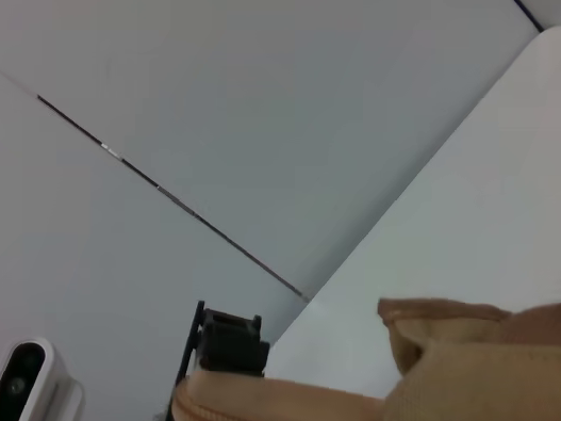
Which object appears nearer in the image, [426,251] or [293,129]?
[426,251]

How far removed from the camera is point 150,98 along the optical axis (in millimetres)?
671

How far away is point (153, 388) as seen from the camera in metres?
0.77

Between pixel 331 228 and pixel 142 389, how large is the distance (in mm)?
292

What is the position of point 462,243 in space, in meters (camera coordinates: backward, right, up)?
(-0.581, 0.165, -0.030)

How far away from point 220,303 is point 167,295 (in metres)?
0.06

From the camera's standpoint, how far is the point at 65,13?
631mm

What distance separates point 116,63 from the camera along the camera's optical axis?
65.4 cm

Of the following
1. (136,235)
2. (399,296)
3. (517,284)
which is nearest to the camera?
(517,284)

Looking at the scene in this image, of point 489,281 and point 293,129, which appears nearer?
point 489,281

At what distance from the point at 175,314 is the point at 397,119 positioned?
340 mm

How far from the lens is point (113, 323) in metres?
0.73

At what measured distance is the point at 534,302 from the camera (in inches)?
18.65

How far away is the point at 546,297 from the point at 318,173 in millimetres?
324

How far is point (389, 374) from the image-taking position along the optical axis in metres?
0.56

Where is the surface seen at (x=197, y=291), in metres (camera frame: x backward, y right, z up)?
(-0.744, -0.095, -0.093)

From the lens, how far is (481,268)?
1.779ft

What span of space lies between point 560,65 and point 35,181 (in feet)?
1.77

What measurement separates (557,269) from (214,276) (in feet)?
1.28

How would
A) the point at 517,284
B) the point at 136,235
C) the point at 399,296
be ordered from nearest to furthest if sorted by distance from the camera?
the point at 517,284
the point at 399,296
the point at 136,235

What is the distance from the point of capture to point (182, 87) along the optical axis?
675 millimetres

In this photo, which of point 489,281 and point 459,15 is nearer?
point 489,281

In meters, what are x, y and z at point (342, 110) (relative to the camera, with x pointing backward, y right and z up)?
(-0.718, 0.069, 0.112)
